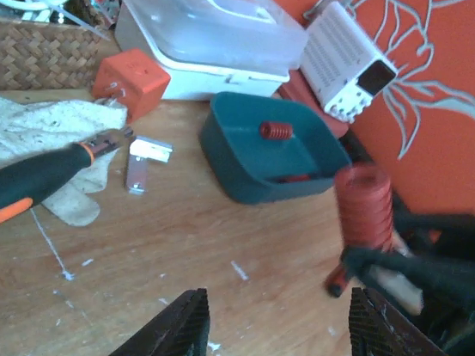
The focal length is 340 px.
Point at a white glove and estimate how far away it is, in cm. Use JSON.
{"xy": [30, 130], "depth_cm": 32.1}
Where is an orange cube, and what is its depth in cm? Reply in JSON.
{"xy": [130, 77], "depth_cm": 38.0}
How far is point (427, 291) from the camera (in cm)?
18.0
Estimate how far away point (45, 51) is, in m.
0.326
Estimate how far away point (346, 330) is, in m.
0.430
